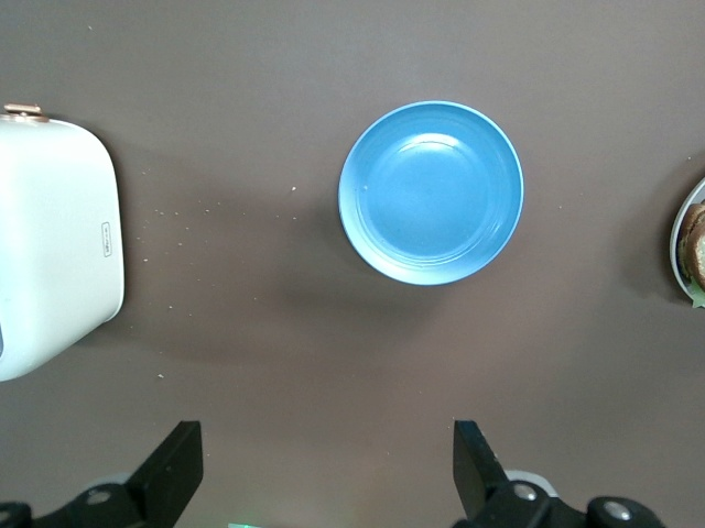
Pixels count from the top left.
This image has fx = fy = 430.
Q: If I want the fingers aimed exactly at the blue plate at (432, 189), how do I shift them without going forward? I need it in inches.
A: It needs 3.7 inches to the right and 4.8 inches up.
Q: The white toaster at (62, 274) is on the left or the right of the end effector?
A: Pretty sure it's left.
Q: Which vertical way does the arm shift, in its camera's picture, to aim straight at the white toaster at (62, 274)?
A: Up in the wrist-cam view.
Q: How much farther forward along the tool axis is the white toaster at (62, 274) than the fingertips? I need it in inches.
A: Roughly 8.9 inches ahead of the tips.
